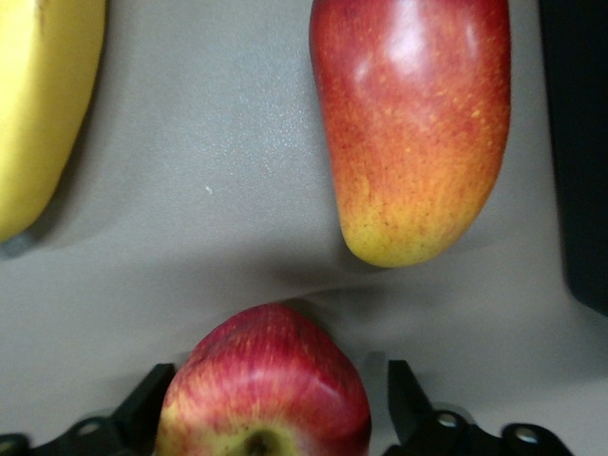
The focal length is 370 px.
Where in the image can you see an apple?

(263, 385)

